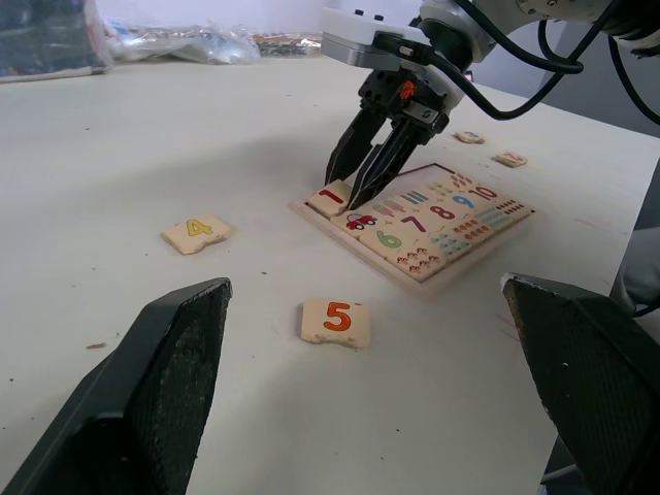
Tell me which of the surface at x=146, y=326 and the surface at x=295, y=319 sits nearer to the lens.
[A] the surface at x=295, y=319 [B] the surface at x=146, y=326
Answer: [B]
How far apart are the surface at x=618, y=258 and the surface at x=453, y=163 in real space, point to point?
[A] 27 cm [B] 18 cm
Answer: [B]
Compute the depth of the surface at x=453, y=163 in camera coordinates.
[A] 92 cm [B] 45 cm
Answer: [B]
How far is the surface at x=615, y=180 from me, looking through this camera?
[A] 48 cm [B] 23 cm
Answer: [A]
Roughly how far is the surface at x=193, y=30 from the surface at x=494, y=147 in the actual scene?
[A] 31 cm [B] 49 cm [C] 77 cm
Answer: [B]
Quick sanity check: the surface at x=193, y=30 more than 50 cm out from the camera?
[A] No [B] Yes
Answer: [B]
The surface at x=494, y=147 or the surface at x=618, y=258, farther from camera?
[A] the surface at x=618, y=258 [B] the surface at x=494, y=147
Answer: [B]
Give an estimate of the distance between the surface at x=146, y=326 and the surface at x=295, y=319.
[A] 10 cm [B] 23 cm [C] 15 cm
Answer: [C]
